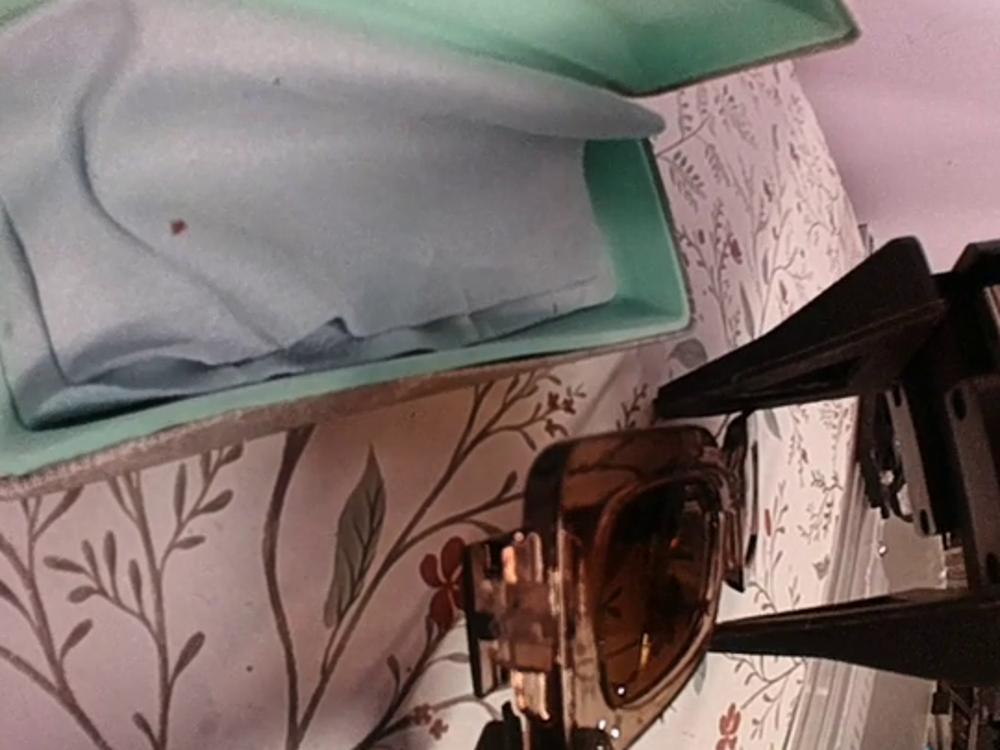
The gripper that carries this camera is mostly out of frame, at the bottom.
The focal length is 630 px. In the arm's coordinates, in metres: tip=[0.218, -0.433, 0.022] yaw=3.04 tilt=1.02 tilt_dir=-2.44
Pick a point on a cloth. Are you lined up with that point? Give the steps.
Cloth: at (232, 195)
Where the gripper would land, going straight down: (456, 725)
Offset right in the image ≈ -0.053 m
Offset up in the image ≈ 0.079 m
Image right, in the arm's axes = (cos(yaw), sin(yaw)) = (cos(3.04), sin(3.04)) = (-0.995, 0.101)
Image up, in the arm's axes = (-sin(yaw), cos(yaw)) = (-0.101, -0.995)
Move = offset right × image right + offset up × image up = -0.053 × (-0.995, 0.101) + 0.079 × (-0.101, -0.995) = (0.045, -0.084) m
Goal = tip + move = (0.218, -0.433) + (0.045, -0.084) = (0.263, -0.517) m
Length of the move = √(0.045² + (-0.084)²) = 0.095 m
Lined up (within 0.02 m)? 0.095 ≥ 0.02, so no
